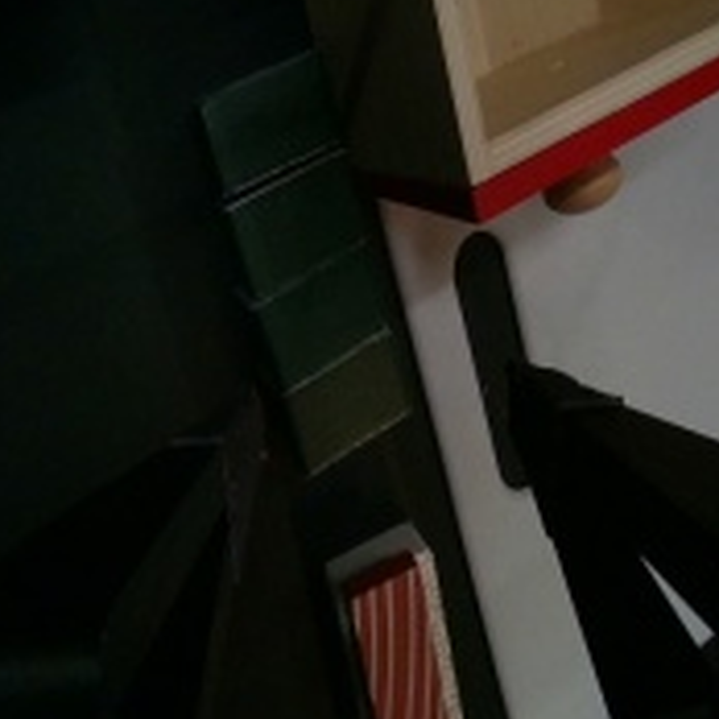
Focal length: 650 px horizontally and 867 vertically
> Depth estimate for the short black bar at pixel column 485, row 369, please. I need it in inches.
9.4
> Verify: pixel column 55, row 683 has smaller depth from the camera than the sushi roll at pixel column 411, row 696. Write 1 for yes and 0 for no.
1
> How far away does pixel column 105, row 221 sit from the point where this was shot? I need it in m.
0.194
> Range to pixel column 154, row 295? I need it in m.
0.202
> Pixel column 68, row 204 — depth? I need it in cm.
19.1
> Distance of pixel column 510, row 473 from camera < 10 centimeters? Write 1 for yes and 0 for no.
0
